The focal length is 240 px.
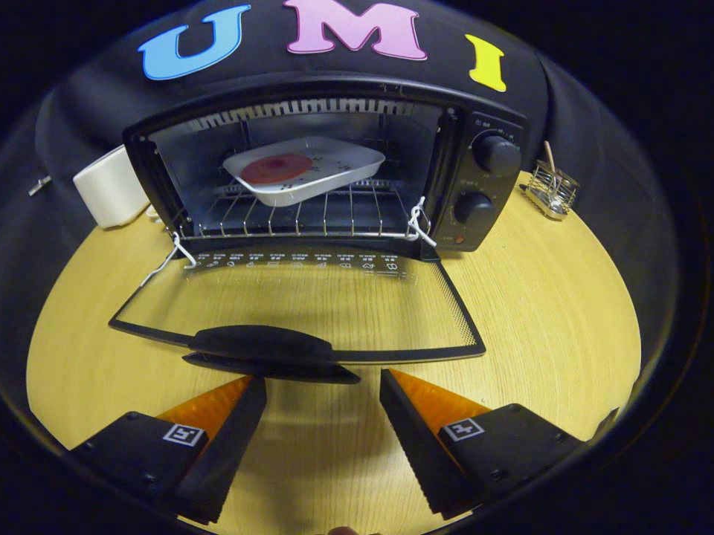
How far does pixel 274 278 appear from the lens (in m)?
0.236

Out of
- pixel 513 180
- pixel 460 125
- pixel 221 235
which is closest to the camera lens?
pixel 460 125

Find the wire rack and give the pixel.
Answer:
[295, 212]

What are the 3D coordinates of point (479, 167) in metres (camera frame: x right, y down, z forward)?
(0.101, -0.092, 0.164)

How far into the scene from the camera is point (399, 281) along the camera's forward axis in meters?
0.244

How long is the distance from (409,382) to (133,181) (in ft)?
1.679

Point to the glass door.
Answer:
(303,305)

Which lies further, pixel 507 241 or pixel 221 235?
pixel 507 241

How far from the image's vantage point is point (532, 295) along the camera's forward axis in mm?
243

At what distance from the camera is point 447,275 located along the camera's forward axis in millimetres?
254

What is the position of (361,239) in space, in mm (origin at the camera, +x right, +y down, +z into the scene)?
(5, -29, 221)

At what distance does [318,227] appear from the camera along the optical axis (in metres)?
0.219

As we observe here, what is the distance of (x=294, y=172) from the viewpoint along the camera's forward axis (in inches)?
8.58

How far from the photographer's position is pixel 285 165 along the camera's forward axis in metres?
0.229

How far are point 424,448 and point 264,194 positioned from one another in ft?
0.749

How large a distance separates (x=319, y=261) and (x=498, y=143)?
0.707ft

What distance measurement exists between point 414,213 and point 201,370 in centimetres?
24.7

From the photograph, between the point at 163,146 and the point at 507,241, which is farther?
the point at 507,241

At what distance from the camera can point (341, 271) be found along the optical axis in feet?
0.815
